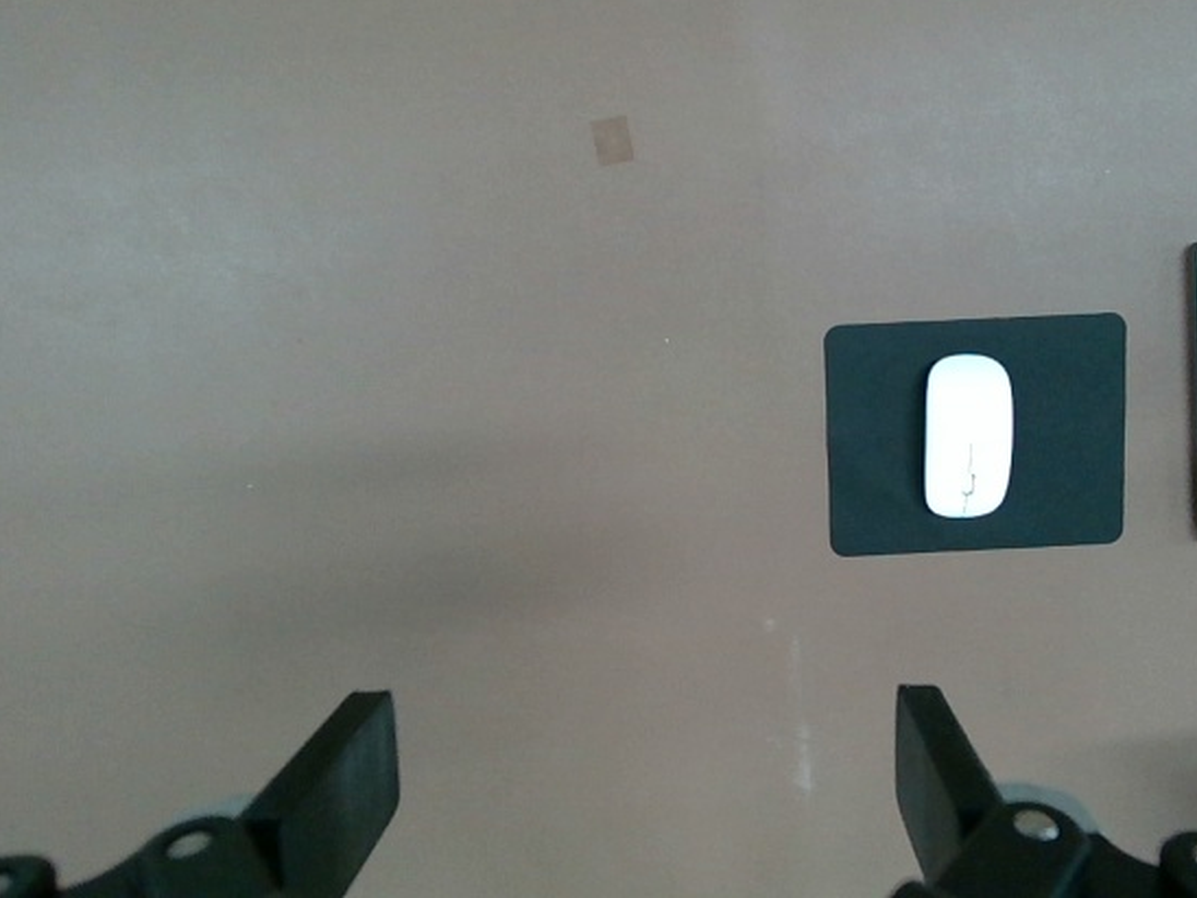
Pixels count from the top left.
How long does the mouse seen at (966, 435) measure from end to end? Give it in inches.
I'd put the mouse seen at (966, 435) at 4.4 in.
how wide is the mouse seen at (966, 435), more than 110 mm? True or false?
False
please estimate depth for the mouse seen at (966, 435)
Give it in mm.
Estimated at 569 mm.
